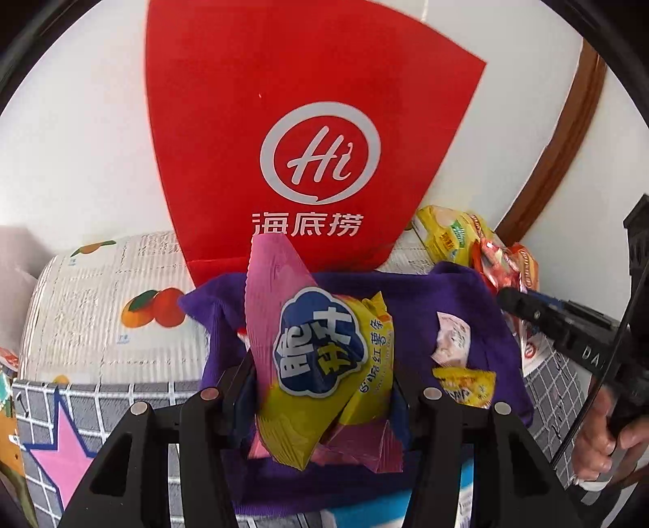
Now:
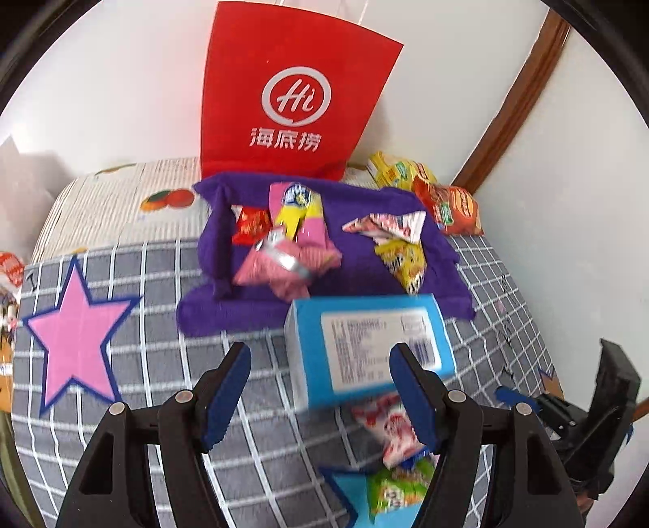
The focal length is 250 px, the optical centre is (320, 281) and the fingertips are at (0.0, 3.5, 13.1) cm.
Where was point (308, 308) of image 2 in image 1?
[351, 522]
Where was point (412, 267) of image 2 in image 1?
[479, 402]
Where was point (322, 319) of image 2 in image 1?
out of view
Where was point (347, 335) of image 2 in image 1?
out of view
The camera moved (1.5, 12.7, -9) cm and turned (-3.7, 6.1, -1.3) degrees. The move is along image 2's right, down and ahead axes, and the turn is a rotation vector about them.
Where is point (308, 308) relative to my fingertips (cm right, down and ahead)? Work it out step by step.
Same point in image 1: (351, 522)
Lens distortion: too large to triangulate
Depth by eye ≈ 20.2 cm
Right of the camera = (x - centre x) × depth / focal length = (308 - 320) × 20.2 / 250 = -1.0 cm
Down from the camera = (y - centre y) × depth / focal length = (308 - 281) × 20.2 / 250 = 2.2 cm
From the fingertips = (right, down, depth) - fingertips = (-1.0, 2.2, 20.2) - (0.0, 3.5, 13.1) = (-1.0, -1.3, 7.1) cm
Is that point where the fingertips would close? no
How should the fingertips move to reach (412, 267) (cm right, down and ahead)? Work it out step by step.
Same point in image 1: (479, 402)
Lens distortion: too large to triangulate
Depth by eye ≈ 29.7 cm
Right of the camera ≈ 11.6 cm
Down from the camera ≈ -1.8 cm
From the fingertips = (right, down, depth) - fingertips = (11.6, -1.8, 29.7) - (0.0, 3.5, 13.1) = (11.6, -5.3, 16.6) cm
Is that point where the fingertips would close? no
